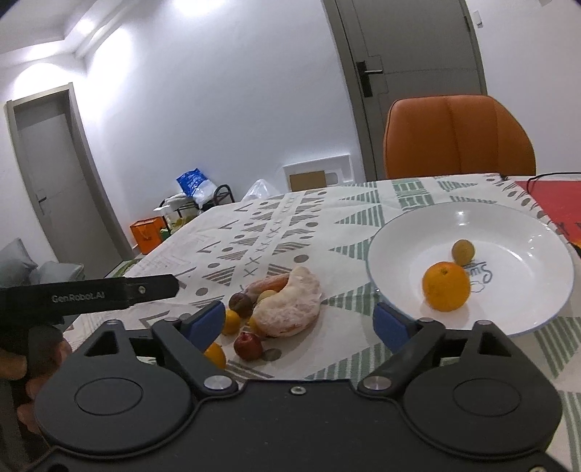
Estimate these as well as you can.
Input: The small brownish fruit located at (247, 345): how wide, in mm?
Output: 25 mm.
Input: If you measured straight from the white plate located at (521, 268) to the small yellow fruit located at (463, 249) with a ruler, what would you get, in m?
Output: 0.068 m.
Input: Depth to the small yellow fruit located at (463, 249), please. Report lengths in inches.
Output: 8.9 in.
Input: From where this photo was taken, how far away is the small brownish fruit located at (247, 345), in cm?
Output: 20.7 cm.
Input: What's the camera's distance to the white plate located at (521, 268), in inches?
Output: 7.7 in.
